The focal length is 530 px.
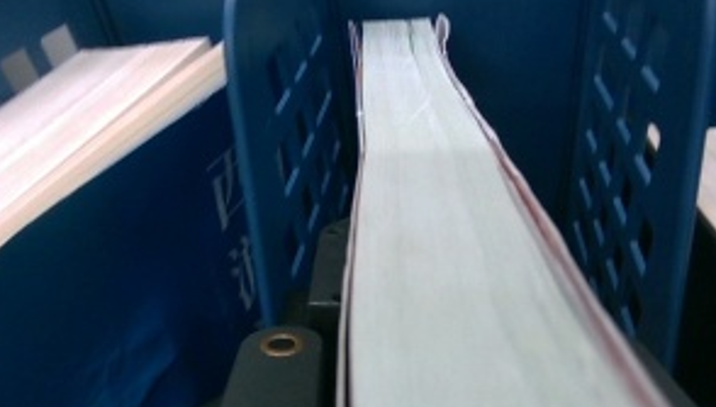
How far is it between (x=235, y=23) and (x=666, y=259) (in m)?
0.094

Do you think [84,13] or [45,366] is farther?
[84,13]

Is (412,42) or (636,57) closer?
(636,57)

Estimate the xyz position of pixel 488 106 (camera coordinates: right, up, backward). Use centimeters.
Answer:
(4.6, 3.4, -18.6)

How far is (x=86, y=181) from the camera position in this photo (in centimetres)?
10.2

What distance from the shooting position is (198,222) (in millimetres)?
140

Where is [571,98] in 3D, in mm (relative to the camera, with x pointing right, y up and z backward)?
(72, 35, -178)

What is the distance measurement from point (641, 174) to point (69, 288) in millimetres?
122

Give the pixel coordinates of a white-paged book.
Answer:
(459, 300)

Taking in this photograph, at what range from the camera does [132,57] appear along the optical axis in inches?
6.43

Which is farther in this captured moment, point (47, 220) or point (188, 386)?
point (188, 386)

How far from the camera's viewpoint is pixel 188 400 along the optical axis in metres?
0.143

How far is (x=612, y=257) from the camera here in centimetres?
14.1

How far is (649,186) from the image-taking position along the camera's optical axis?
11.1cm

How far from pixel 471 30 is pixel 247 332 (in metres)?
0.122

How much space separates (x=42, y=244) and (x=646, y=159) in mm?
128

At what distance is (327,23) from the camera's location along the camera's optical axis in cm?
16.9

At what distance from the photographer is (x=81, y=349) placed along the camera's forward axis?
0.107 meters
